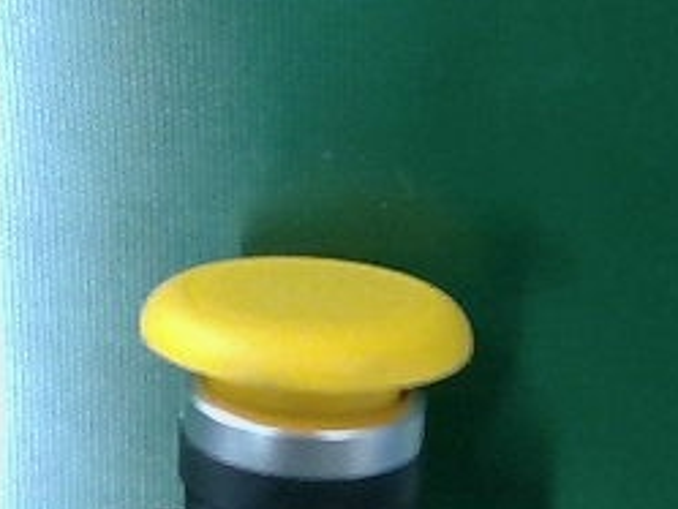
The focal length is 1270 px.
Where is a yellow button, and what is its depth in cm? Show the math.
Pixel: (292, 338)
Edges: (145, 342), (469, 342)
Apparent size = 469 - 145 = 324 px
True size: about 3.9 cm
Depth = focal length * true size / apparent size = 1270 * 3.9 / 324 = 15.3 cm
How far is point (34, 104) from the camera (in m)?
0.174
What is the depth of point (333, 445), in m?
0.143
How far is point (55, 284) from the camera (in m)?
0.177
